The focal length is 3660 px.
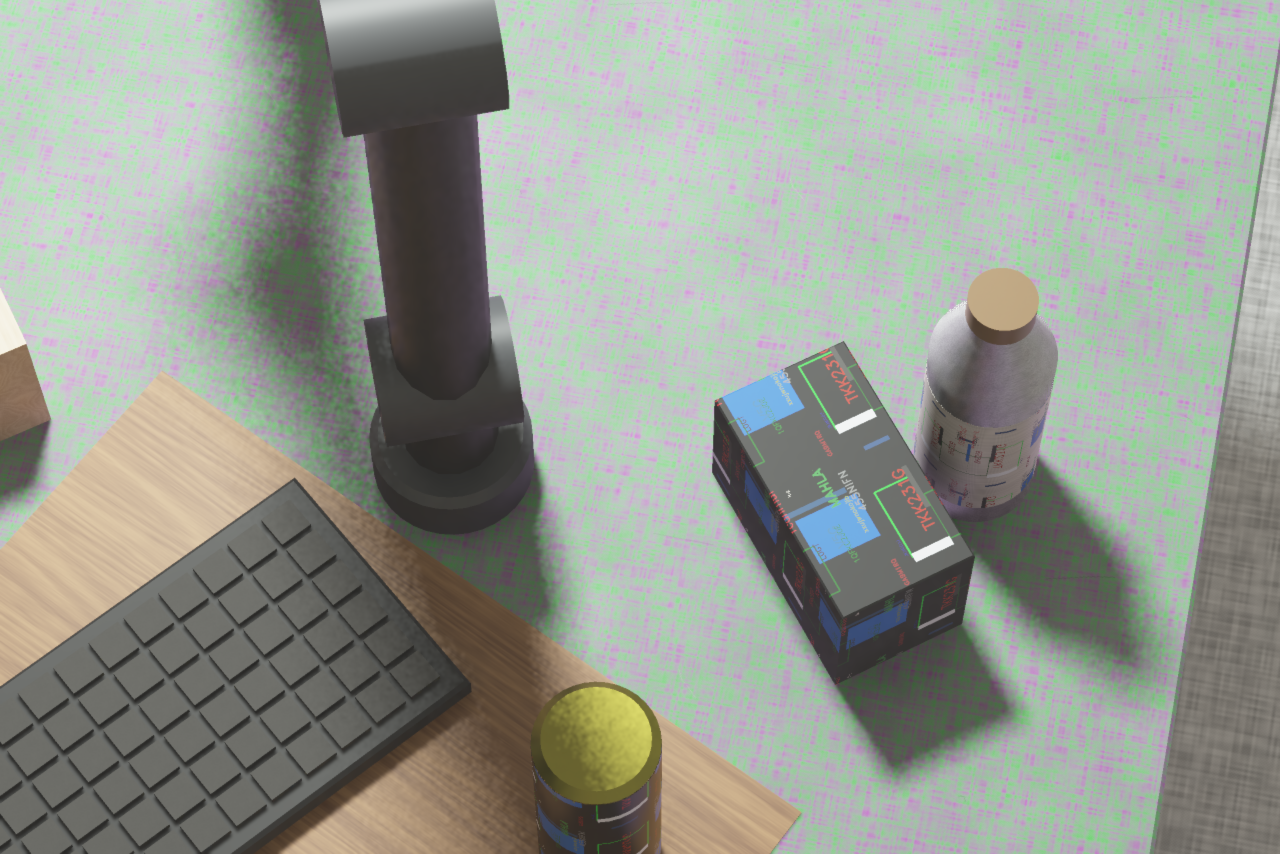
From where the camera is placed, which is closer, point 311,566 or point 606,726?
point 606,726

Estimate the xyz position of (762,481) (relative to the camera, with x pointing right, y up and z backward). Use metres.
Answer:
(0.053, -0.024, -1.590)

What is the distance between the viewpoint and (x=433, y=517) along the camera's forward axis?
164.2 cm

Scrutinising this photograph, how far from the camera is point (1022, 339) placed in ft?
5.059

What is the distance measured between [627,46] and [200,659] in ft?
1.247

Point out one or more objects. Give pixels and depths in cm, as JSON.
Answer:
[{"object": "can", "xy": [597, 772], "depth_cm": 146.5}]

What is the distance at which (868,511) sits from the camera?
1583mm

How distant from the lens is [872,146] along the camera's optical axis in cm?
175.1

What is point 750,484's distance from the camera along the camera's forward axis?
161.2cm

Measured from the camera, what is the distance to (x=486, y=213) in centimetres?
173.5

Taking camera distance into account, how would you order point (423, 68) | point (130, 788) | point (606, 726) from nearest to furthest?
1. point (423, 68)
2. point (606, 726)
3. point (130, 788)

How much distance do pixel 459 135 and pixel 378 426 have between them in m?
0.317

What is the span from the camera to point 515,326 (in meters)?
1.708

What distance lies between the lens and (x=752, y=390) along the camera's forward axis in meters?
1.609

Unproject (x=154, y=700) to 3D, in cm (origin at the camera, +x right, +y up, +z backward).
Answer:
(-21.3, -12.0, -160.6)

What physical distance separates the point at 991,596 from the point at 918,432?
8.2 centimetres

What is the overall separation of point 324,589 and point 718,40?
0.349 metres

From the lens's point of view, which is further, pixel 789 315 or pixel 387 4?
pixel 789 315
